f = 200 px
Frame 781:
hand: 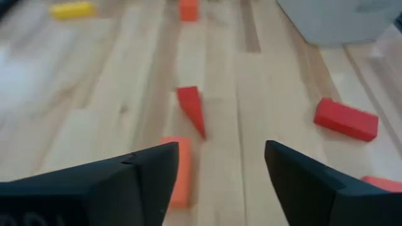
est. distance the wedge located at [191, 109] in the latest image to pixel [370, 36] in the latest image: 11.8 inches
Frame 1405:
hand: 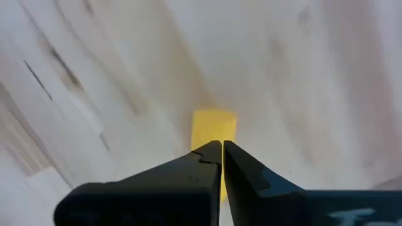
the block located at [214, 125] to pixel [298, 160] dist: 3.0 inches
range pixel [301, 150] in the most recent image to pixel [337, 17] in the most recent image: 3.9 inches
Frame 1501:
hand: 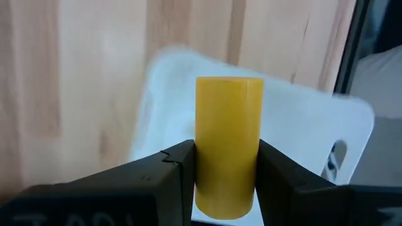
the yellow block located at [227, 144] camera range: 3.3 inches
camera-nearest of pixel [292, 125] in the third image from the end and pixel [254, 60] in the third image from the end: pixel [292, 125] in the third image from the end
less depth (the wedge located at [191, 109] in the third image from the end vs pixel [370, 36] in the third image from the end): the wedge located at [191, 109] in the third image from the end
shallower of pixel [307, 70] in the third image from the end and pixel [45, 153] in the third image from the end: pixel [45, 153] in the third image from the end
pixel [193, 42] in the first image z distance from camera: 13.5 inches
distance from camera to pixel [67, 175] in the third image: 10.0 inches
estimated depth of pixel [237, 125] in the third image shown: 3.3 inches
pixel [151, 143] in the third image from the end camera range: 9.4 inches
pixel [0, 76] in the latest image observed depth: 8.7 inches
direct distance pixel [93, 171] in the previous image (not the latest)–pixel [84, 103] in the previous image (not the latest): 2.1 inches
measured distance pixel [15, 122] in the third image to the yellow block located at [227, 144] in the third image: 10.7 inches
